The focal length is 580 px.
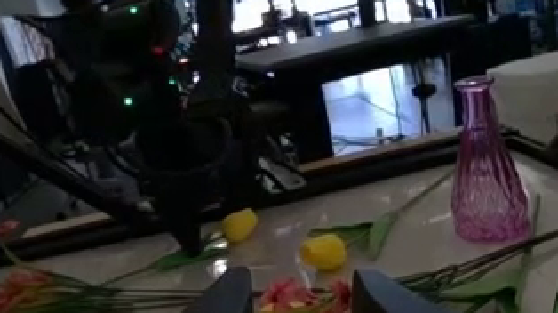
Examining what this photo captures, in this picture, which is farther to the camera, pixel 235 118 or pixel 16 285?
pixel 235 118

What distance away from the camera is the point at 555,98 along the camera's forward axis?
2615 millimetres

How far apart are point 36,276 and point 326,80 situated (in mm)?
735

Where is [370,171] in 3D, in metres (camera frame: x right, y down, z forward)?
(0.119, 0.021, 0.773)

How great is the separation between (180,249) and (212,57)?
0.24 m

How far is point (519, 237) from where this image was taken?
0.54 m

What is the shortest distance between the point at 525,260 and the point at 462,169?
10.1cm

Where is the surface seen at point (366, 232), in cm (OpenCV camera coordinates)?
(9.0, 7.9, 60.7)

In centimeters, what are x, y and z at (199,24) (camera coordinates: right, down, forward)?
(-10.0, -16.5, 73.3)

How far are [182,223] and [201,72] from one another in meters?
0.20

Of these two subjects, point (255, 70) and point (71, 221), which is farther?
point (255, 70)

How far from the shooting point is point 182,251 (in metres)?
0.66

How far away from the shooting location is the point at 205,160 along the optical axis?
2.037ft

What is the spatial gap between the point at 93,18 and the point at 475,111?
0.37 metres

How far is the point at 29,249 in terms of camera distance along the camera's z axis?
0.75 meters

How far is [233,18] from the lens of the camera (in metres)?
0.80

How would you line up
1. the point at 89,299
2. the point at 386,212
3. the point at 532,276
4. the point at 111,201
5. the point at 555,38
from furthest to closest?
1. the point at 555,38
2. the point at 111,201
3. the point at 386,212
4. the point at 89,299
5. the point at 532,276

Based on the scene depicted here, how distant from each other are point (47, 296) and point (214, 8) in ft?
1.31

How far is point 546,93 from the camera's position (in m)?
2.60

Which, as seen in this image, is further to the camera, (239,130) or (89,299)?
(239,130)

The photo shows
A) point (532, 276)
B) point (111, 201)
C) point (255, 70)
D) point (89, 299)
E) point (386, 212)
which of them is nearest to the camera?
point (532, 276)

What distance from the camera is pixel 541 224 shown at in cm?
55.0

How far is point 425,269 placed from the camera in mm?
510
